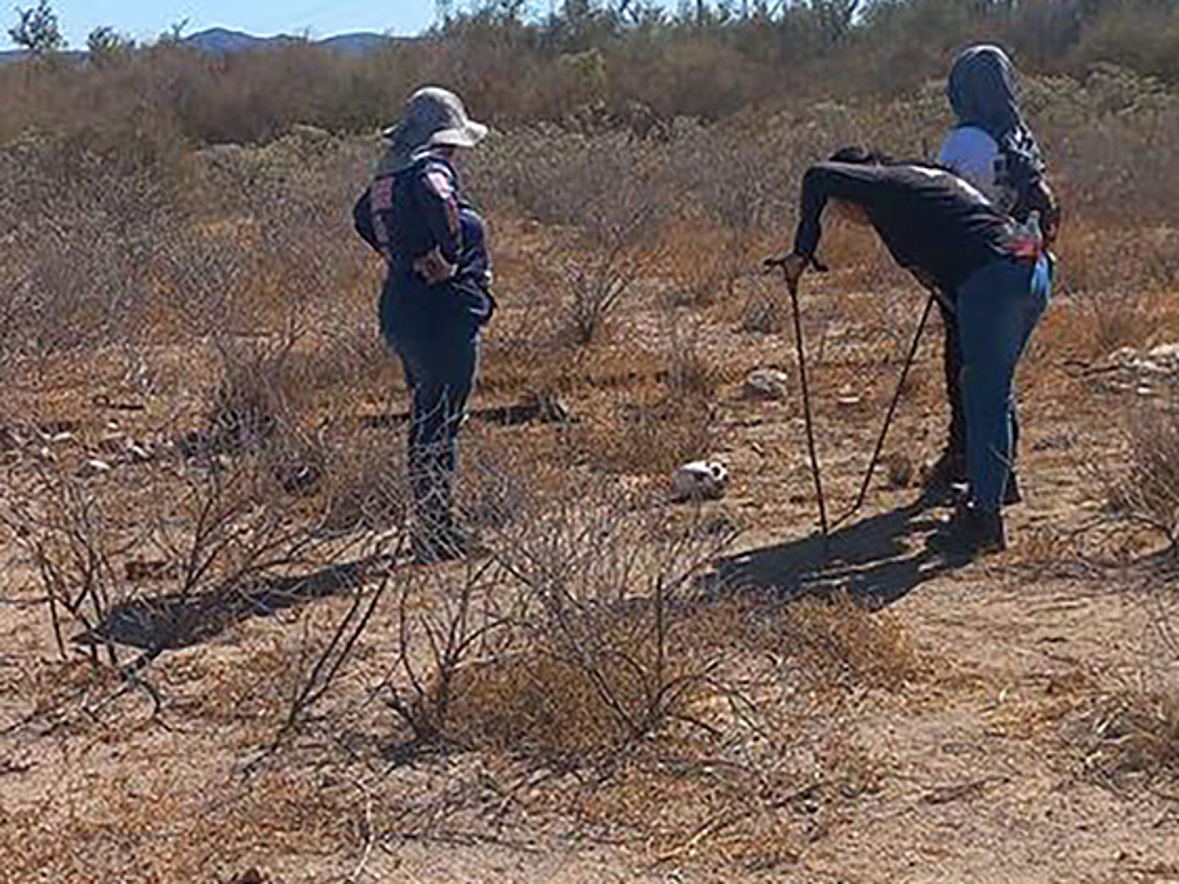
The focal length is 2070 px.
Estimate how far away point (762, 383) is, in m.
10.867
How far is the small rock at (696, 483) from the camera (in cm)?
847.7
